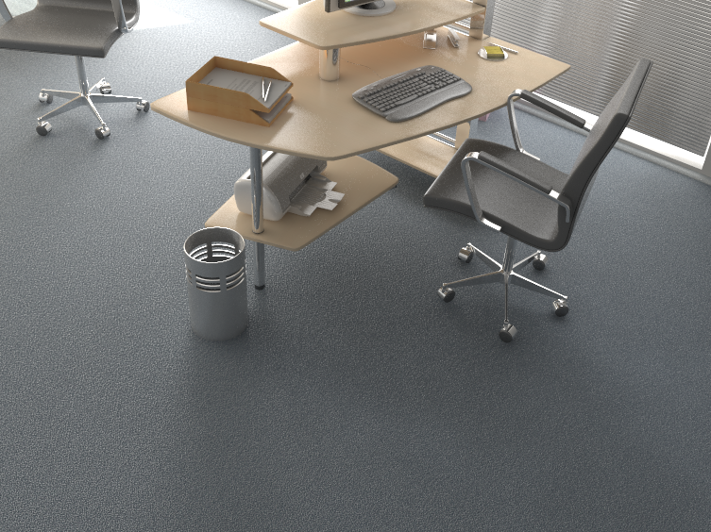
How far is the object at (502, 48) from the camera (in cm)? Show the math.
Edges: (489, 44), (518, 53)
Real size ≈ 13.5 cm
Apparent size = √((518 − 489)² + (53 − 44)²) = 30 px
Focal length ≈ 840 px
Depth = focal length × real size ÷ apparent size = 840 × 13.5 ÷ 30 = 378.0 cm
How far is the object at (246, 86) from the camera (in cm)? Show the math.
Edges: (191, 75), (284, 93)
Real size ≈ 33.9 cm
Apparent size = √((284 − 191)² + (93 − 75)²) = 95 px
Depth = focal length × real size ÷ apparent size = 840 × 33.9 ÷ 95 = 299.7 cm
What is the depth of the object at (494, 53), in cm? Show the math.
Edges: (477, 53), (507, 53)
Real size ≈ 12.6 cm
Apparent size = 507 − 477 = 30 px
Depth = focal length × real size ÷ apparent size = 840 × 12.6 ÷ 30 = 352.8 cm
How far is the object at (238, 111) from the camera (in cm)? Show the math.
Edges: (187, 107), (289, 102)
Real size ≈ 36.9 cm
Apparent size = √((289 − 187)² + (107 − 102)²) = 102 px
Depth = focal length × real size ÷ apparent size = 840 × 36.9 ÷ 102 = 303.9 cm
